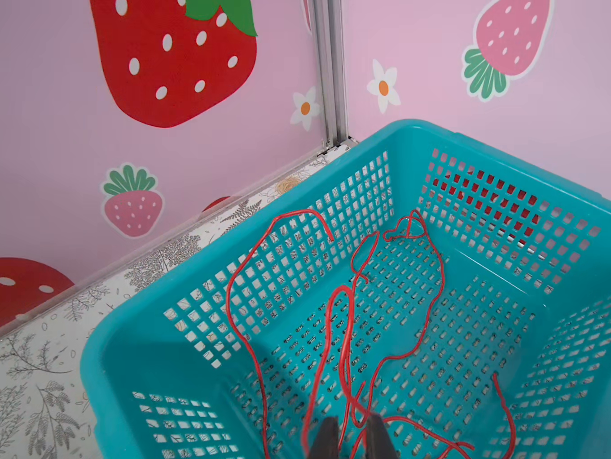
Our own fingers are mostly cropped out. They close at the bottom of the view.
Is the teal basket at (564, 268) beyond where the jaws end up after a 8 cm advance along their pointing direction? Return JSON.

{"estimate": true}

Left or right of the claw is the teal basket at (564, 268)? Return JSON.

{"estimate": "right"}

